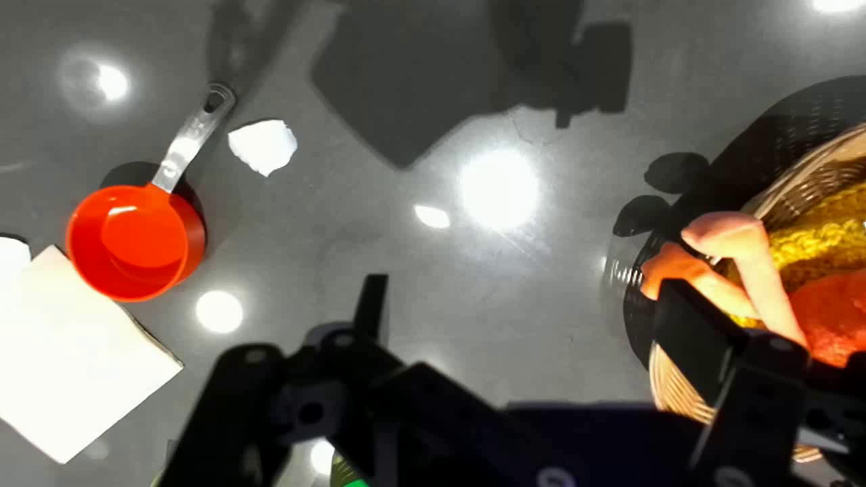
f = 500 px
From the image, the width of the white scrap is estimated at 4.2 cm.
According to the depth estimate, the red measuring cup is 36.0 cm from the camera.
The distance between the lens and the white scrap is 32.9 cm.
